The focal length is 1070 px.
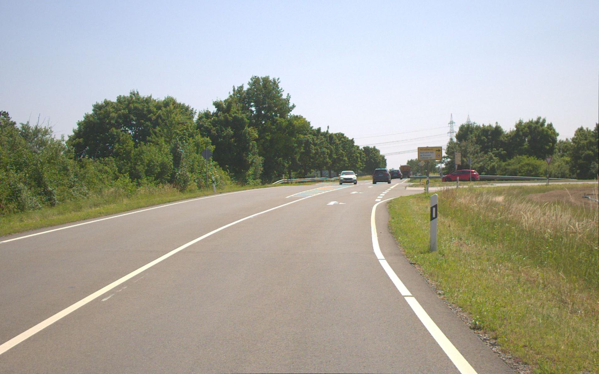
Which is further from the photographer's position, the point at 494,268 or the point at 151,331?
the point at 494,268

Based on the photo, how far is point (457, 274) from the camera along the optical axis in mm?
15452

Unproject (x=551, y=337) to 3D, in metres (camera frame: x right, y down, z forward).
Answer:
(2.38, 1.44, 10.03)

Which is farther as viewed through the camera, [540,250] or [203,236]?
[203,236]

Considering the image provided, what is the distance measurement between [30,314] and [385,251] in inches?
375

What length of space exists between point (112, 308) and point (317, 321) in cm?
238

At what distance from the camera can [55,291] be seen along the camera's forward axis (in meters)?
13.1

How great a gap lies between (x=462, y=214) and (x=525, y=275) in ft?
57.4

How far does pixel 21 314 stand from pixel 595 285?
24.0 feet

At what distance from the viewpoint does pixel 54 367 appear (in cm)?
827

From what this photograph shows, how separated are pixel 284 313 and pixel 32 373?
383cm

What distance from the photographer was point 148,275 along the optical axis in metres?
15.0

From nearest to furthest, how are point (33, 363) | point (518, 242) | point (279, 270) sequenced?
point (33, 363) < point (279, 270) < point (518, 242)

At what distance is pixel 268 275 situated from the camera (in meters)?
15.0

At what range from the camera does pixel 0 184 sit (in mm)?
34451

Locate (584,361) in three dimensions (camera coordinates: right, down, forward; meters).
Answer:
(2.39, 1.47, 8.90)

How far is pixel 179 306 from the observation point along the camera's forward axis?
38.2 ft

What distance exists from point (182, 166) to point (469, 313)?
2329 inches

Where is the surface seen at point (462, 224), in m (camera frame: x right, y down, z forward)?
(4.62, 1.16, 29.87)

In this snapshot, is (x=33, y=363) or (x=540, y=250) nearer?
(x=33, y=363)

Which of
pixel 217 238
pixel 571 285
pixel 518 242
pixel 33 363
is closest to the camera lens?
pixel 33 363

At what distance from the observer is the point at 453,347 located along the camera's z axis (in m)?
9.21

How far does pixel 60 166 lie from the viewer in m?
41.4
